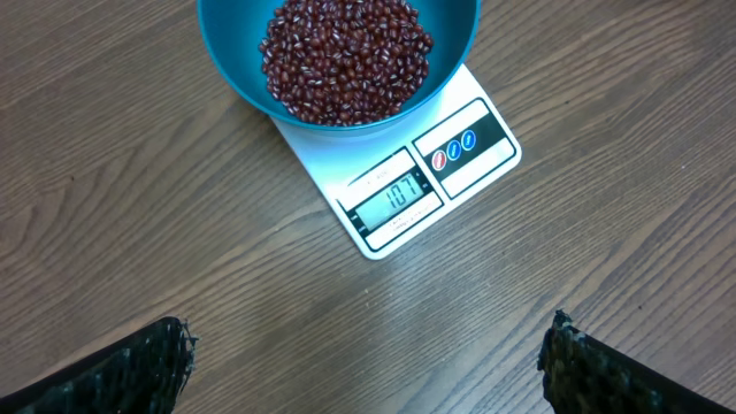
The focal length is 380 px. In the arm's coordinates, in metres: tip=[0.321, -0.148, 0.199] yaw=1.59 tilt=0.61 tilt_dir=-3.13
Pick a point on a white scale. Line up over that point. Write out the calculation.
White scale: at (399, 171)
Spot straight below the gripper: (365, 290)
Offset right in the picture ≈ 0.025 m
Offset up in the picture ≈ 0.092 m
Picture right, in the arm's axes = (cos(yaw), sin(yaw)) = (cos(1.59), sin(1.59)) = (-0.019, 1.000)
Picture up, in the arm's axes = (-sin(yaw), cos(yaw)) = (-1.000, -0.019)
Move = offset right * picture right + offset up * picture up = 0.025 * (-0.019, 1.000) + 0.092 * (-1.000, -0.019) = (-0.092, 0.023) m
Target = tip + move = (0.321, -0.148) + (-0.092, 0.023) = (0.229, -0.125) m
Distance to move = sqrt((-0.092)^2 + 0.023^2) = 0.095 m
Lined up before the move (within 0.02 m)? 0.095 >= 0.02, so no
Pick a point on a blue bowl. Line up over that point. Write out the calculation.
Blue bowl: at (234, 18)
Spot straight below the gripper: (365, 290)
Offset right in the picture ≈ -0.092 m
Offset up in the picture ≈ 0.181 m
Picture right, in the arm's axes = (cos(yaw), sin(yaw)) = (cos(1.59), sin(1.59)) = (-0.019, 1.000)
Picture up, in the arm's axes = (-sin(yaw), cos(yaw)) = (-1.000, -0.019)
Move = offset right * picture right + offset up * picture up = -0.092 * (-0.019, 1.000) + 0.181 * (-1.000, -0.019) = (-0.179, -0.095) m
Target = tip + move = (0.321, -0.148) + (-0.179, -0.095) = (0.142, -0.243) m
Distance to move = sqrt((-0.179)^2 + (-0.095)^2) = 0.203 m
Lined up before the move (within 0.02 m)? 0.203 >= 0.02, so no
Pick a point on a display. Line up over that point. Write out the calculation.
Display: at (399, 194)
Spot straight below the gripper: (365, 290)
Offset right in the picture ≈ 0.025 m
Offset up in the picture ≈ 0.074 m
Picture right, in the arm's axes = (cos(yaw), sin(yaw)) = (cos(1.59), sin(1.59)) = (-0.019, 1.000)
Picture up, in the arm's axes = (-sin(yaw), cos(yaw)) = (-1.000, -0.019)
Move = offset right * picture right + offset up * picture up = 0.025 * (-0.019, 1.000) + 0.074 * (-1.000, -0.019) = (-0.074, 0.024) m
Target = tip + move = (0.321, -0.148) + (-0.074, 0.024) = (0.247, -0.124) m
Distance to move = sqrt((-0.074)^2 + 0.024^2) = 0.078 m
Lined up before the move (within 0.02 m)? 0.078 >= 0.02, so no
